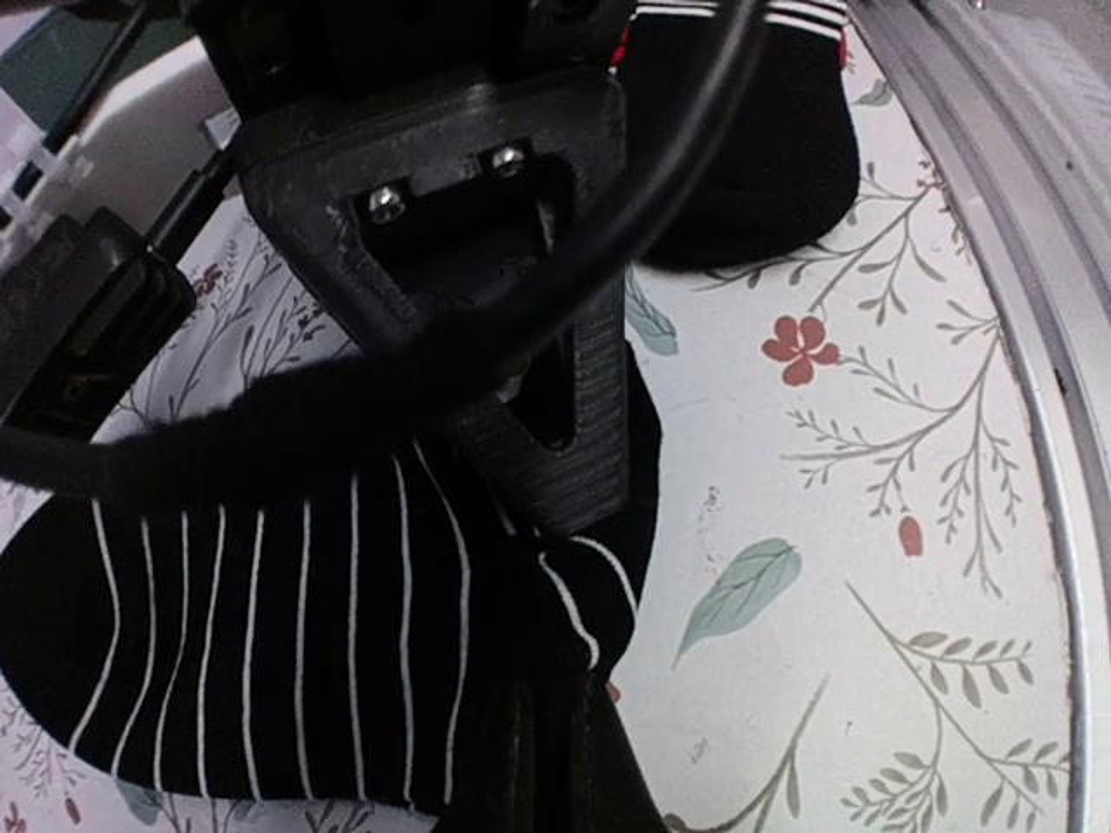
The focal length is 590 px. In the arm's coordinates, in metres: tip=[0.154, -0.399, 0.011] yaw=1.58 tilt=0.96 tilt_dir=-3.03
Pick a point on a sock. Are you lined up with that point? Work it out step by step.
Sock: pixel (261, 642)
Spot straight below the gripper: (552, 707)
Gap right in the picture ≈ -0.065 m
Gap up in the picture ≈ 0.009 m
Picture right, in the arm's axes = (cos(yaw), sin(yaw)) = (cos(1.58), sin(1.58)) = (-0.009, 1.000)
Picture up, in the arm's axes = (-sin(yaw), cos(yaw)) = (-1.000, -0.009)
Move = gap right × picture right + gap up × picture up = -0.065 × (-0.009, 1.000) + 0.009 × (-1.000, -0.009) = (-0.008, -0.065) m
New position = tip + move = (0.154, -0.399) + (-0.008, -0.065) = (0.146, -0.464) m
Length of the move = √((-0.008)² + (-0.065)²) = 0.065 m
Lined up (within 0.02 m)? 0.065 ≥ 0.02, so no
